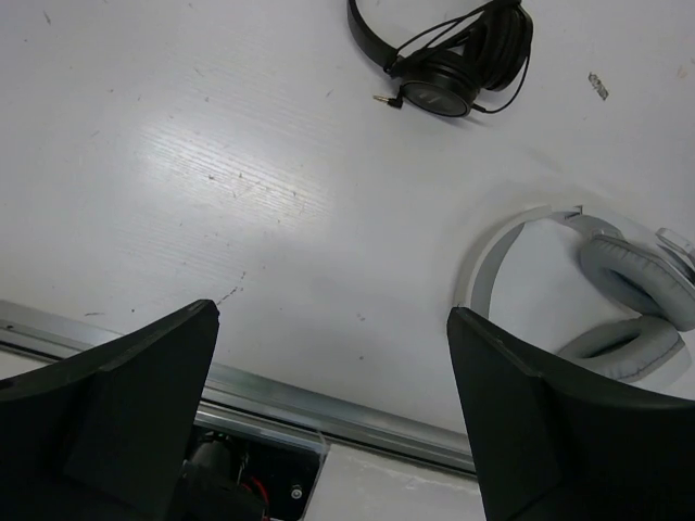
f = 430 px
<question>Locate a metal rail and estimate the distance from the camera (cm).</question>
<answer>(326,407), 41.9 centimeters</answer>
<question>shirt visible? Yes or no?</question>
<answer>no</answer>
